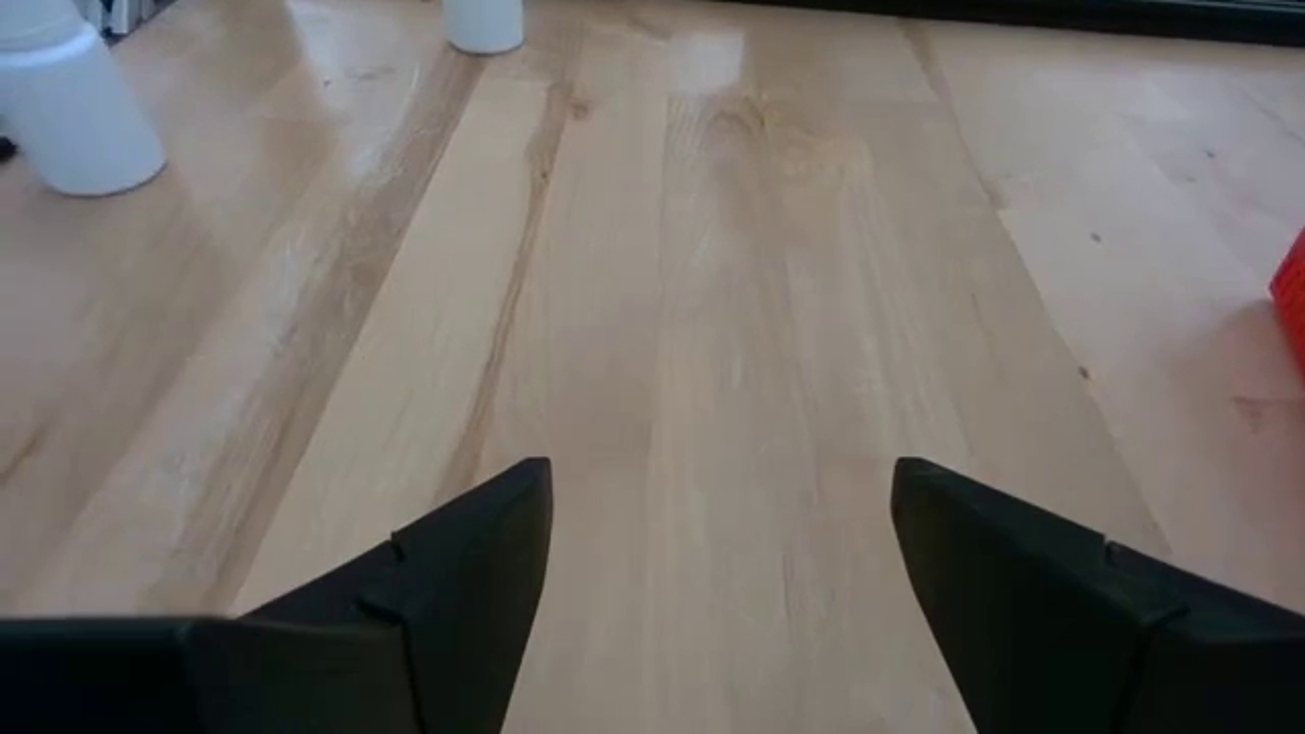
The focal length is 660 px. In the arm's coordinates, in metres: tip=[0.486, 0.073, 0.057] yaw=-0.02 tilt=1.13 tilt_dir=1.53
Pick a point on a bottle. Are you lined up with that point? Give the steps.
Bottle: at (78, 129)
Where the gripper would land if lowered straight down: (690, 631)
Offset right in the picture ~ -0.213 m
Offset up in the picture ~ 0.159 m
Picture right, in the arm's axes = (cos(yaw), sin(yaw)) = (cos(-0.02), sin(-0.02)) = (1.000, -0.020)
Picture up, in the arm's axes = (-sin(yaw), cos(yaw)) = (0.020, 1.000)
Move = offset right * picture right + offset up * picture up = -0.213 * (1.000, -0.020) + 0.159 * (0.020, 1.000) = (-0.210, 0.163) m
Target = tip + move = (0.486, 0.073) + (-0.210, 0.163) = (0.276, 0.236) m
Distance to move = sqrt((-0.210)**2 + 0.163**2) = 0.266 m
Lined up (within 0.02 m)? 0.266 >= 0.02, so no
